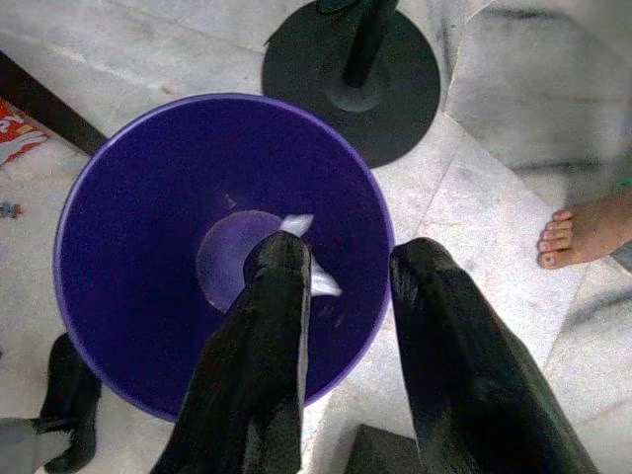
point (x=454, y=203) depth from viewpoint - 67 cm
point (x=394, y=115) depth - 64 cm
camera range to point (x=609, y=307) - 68 cm
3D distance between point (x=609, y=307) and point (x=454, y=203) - 32 cm
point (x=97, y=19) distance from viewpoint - 64 cm
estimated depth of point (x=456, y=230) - 66 cm
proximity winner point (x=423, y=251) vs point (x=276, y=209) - point (x=423, y=251)
